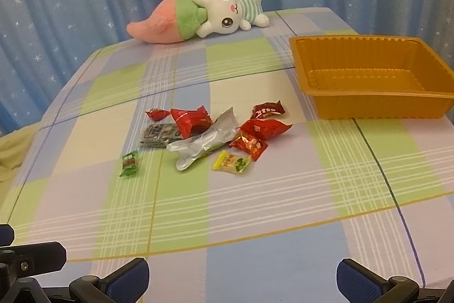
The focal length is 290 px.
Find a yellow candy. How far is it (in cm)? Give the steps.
Pixel: (232, 161)
Edge pixels: (215, 159), (247, 167)
Apparent size = sqrt((247 - 215)^2 + (167 - 159)^2) = 33 px
Real size ≈ 4.4 cm
Distance = focal length * real size / apparent size = 290 * 4.4 / 33 = 38.7 cm
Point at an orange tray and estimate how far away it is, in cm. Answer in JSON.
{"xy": [378, 105], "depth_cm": 36.3}
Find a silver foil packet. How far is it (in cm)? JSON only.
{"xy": [205, 143], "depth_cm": 38.0}
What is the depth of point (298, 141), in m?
0.386
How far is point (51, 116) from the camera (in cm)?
56.9
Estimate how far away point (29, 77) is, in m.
0.878
